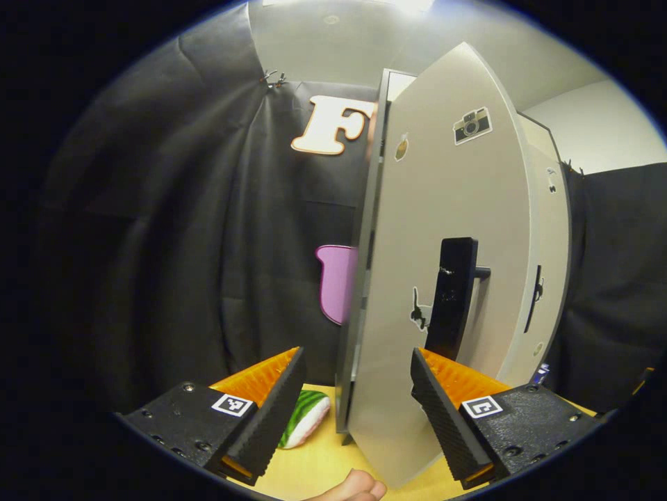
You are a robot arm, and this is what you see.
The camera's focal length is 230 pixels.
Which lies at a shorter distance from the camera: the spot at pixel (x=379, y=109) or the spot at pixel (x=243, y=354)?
spot at pixel (x=379, y=109)

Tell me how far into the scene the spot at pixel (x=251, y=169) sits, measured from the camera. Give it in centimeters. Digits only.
65.5

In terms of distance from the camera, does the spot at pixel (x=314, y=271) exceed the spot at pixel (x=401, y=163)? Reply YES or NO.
YES

